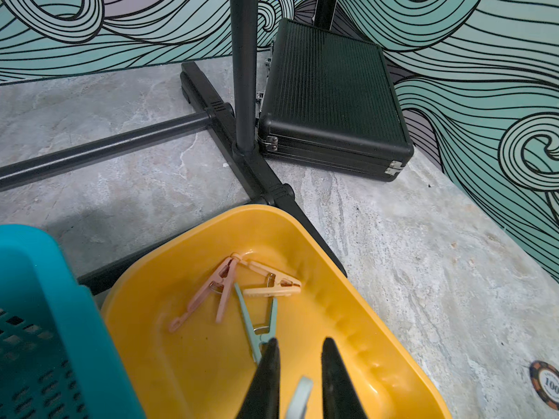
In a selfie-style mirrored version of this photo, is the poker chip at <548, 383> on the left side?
yes
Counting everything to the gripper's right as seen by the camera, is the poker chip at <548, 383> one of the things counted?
yes
